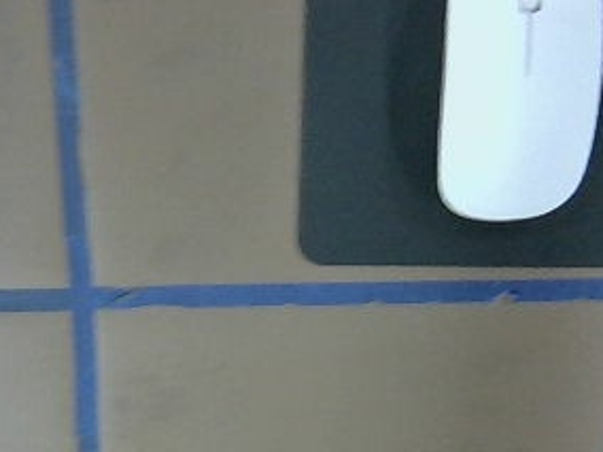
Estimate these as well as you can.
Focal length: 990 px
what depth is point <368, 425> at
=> 43cm
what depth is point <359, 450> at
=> 43cm
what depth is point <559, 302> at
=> 43cm
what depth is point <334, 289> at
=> 41cm
